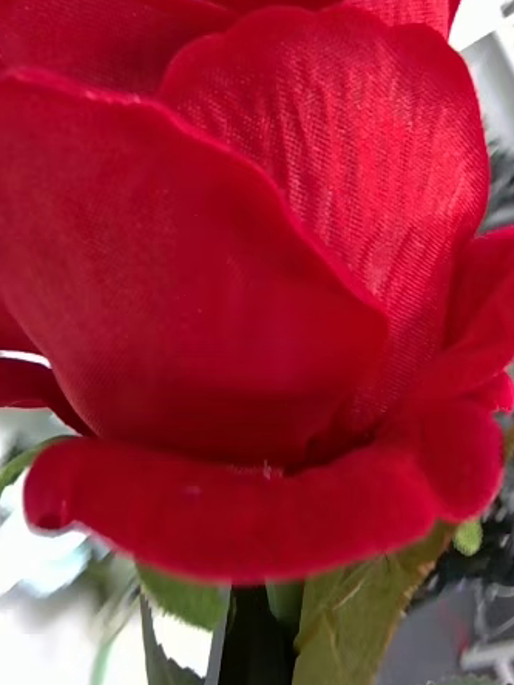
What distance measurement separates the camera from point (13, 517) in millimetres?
355

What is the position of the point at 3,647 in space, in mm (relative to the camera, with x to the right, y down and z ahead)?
(-139, 167, 357)

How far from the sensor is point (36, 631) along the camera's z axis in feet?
1.232

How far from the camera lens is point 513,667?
2.959 metres

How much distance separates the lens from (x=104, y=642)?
40.9 centimetres

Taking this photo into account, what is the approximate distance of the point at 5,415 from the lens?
0.411 m

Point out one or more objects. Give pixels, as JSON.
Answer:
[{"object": "bloom", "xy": [240, 259]}]

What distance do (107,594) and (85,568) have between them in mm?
24

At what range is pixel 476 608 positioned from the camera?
3084 mm

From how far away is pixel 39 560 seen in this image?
340mm

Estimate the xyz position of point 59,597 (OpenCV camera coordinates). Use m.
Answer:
(-0.121, 0.157, 0.395)

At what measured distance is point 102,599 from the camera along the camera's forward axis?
1.371 ft
